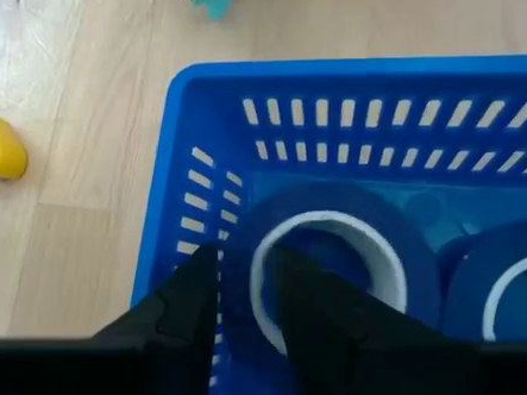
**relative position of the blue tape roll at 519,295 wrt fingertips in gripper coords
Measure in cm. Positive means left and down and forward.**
(-8.3, 1.4, 0.3)

